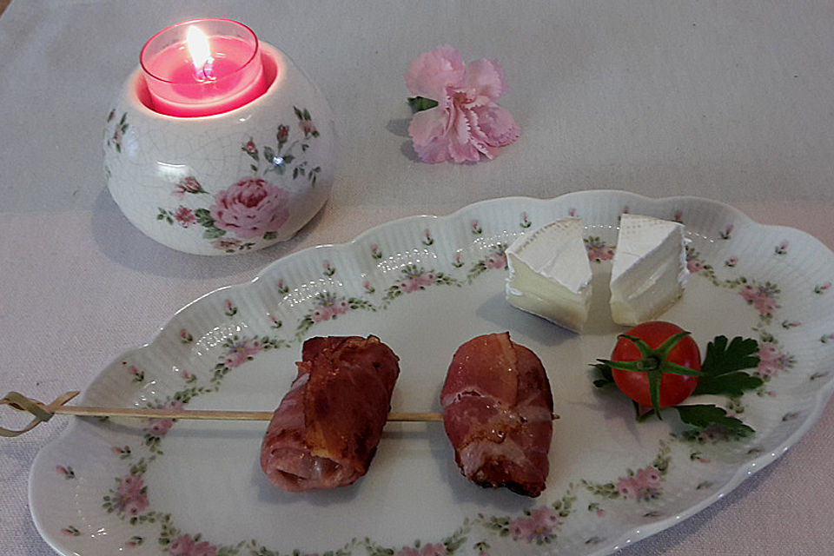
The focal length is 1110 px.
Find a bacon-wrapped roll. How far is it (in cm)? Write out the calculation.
Position in the image: (499, 413)
Edge pixels: (484, 335), (517, 492)
Apparent span = sqrt((517 - 484)^2 + (492 - 335)^2) = 160 px
Real span ≈ 4.7 cm
Distance = focal length * real span / apparent span = 1110 * 4.7 / 160 = 32.6 cm
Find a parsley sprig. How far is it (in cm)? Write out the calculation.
Position in the image: (711, 381)
Edge pixels: (597, 387), (758, 378)
Apparent span = sqrt((758 - 597)^2 + (387 - 378)^2) = 161 px
Real span ≈ 4.9 cm
Distance = focal length * real span / apparent span = 1110 * 4.9 / 161 = 33.8 cm
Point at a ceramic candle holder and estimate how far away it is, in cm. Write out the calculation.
Position in the image: (222, 165)
Edge pixels: (108, 182), (335, 146)
Apparent span = sqrt((335 - 108)^2 + (182 - 146)^2) = 230 px
Real span ≈ 7.8 cm
Distance = focal length * real span / apparent span = 1110 * 7.8 / 230 = 37.6 cm
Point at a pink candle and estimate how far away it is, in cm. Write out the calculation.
Position in the image: (202, 68)
Edge pixels: (144, 73), (261, 62)
Apparent span = sqrt((261 - 144)^2 + (73 - 62)^2) = 118 px
Real span ≈ 4.0 cm
Distance = focal length * real span / apparent span = 1110 * 4.0 / 118 = 37.6 cm
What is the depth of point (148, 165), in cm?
36.6
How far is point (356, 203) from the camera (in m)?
0.426
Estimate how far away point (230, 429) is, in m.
0.343
